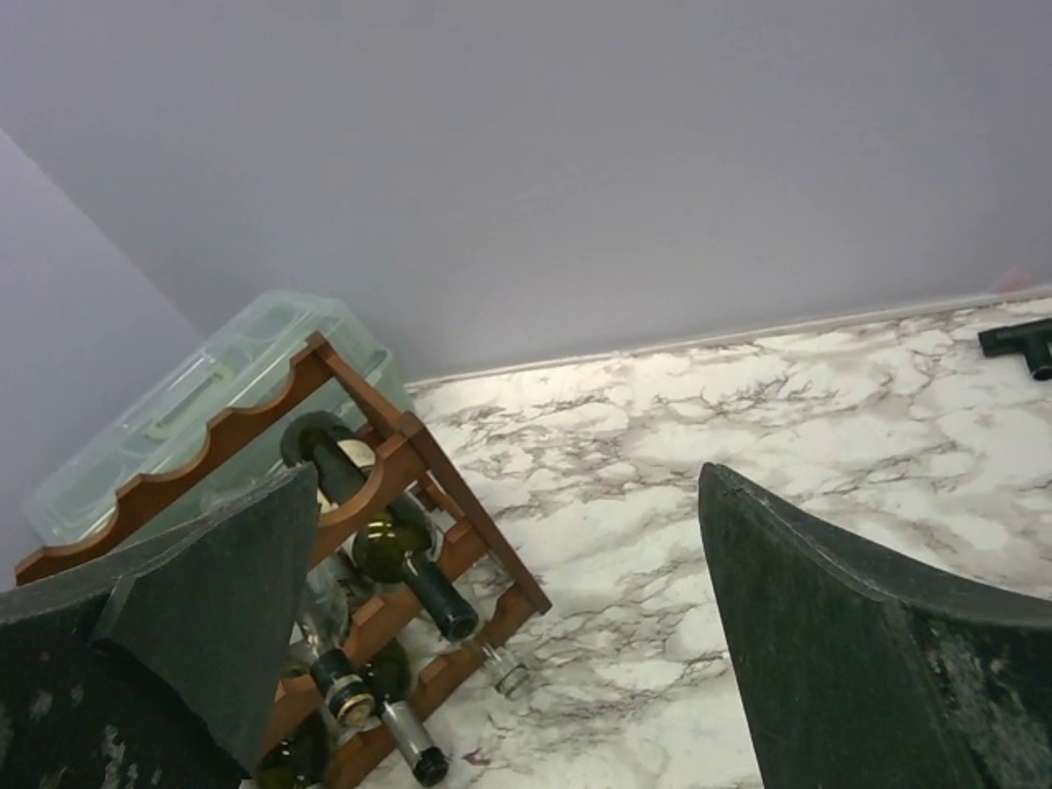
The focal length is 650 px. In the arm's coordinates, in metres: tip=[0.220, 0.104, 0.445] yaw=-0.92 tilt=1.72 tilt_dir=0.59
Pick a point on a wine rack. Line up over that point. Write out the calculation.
Wine rack: at (415, 464)
Spot straight below the gripper: below the picture
Error right in the picture ≈ -0.155 m
Error up in the picture ≈ 0.222 m
Picture right, in the arm's axes = (cos(yaw), sin(yaw)) = (cos(-0.92), sin(-0.92)) = (0.606, -0.796)
Picture up, in the arm's axes = (-sin(yaw), cos(yaw)) = (0.796, 0.606)
Move = error right · picture right + error up · picture up = -0.155 · (0.606, -0.796) + 0.222 · (0.796, 0.606) = (0.083, 0.258) m
Target = tip + move = (0.220, 0.104) + (0.083, 0.258) = (0.303, 0.362) m
Length of the move = √(0.083² + 0.258²) = 0.271 m
Lined up before moving (within 0.02 m)? 0.271 ≥ 0.02, so no
